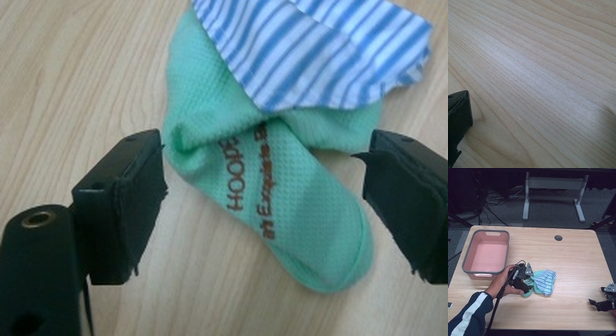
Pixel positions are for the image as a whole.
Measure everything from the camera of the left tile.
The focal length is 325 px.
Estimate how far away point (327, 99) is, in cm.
14.5
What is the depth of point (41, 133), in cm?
19.6
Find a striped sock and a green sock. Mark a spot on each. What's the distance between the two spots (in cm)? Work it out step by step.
Striped sock: at (312, 45), depth ≈ 14.6 cm
Green sock: at (277, 202), depth ≈ 13.6 cm
Gap in the image plane ≈ 7.2 cm
Depth gap = 14.6 - 13.6 = 1.0 cm
Distance = √(gap in the image plane² + depth gap²) = √(7.2² + 1.0²) = 7.3 cm
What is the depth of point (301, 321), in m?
0.151
